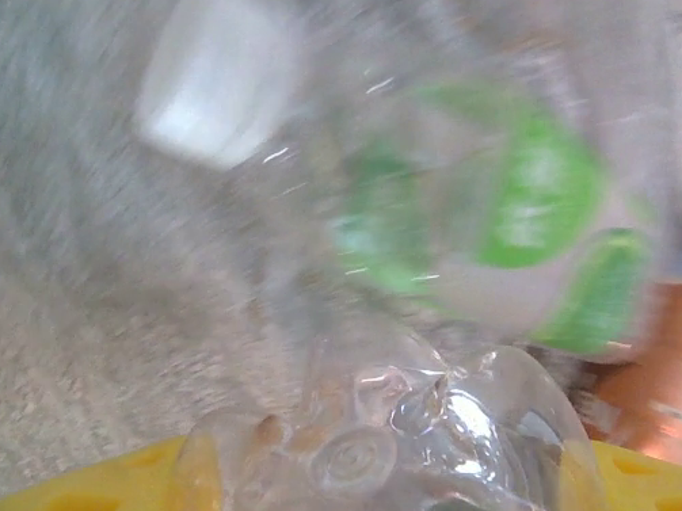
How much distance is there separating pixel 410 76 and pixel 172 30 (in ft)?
0.240

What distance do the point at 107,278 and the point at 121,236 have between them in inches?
0.40

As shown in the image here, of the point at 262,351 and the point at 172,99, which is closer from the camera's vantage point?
the point at 172,99

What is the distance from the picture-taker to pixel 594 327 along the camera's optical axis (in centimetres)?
14.6

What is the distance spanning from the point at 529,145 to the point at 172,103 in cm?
7.6

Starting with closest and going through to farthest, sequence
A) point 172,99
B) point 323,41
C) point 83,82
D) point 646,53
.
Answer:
point 172,99 < point 83,82 < point 323,41 < point 646,53

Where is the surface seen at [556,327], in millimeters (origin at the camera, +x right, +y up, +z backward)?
(58, -19, -140)

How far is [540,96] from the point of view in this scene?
20.5cm

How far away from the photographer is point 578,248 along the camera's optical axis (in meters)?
0.133

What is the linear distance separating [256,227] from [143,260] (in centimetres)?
3.0

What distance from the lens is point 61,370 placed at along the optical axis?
12.4cm

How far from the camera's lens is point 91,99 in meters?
0.121

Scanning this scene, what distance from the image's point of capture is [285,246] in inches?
5.96

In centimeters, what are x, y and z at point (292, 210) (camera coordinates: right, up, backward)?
(-1.3, 1.2, -15.1)

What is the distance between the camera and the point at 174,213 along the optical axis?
0.134 m

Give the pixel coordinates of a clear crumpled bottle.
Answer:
[403,491]

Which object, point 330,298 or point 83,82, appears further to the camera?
point 330,298

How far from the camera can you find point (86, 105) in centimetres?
12.1
